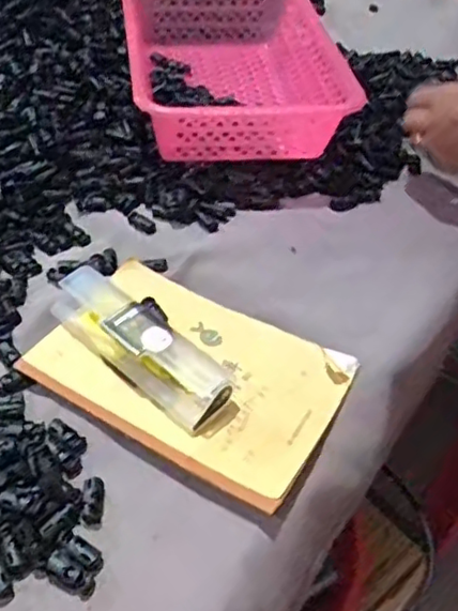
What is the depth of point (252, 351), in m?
0.484
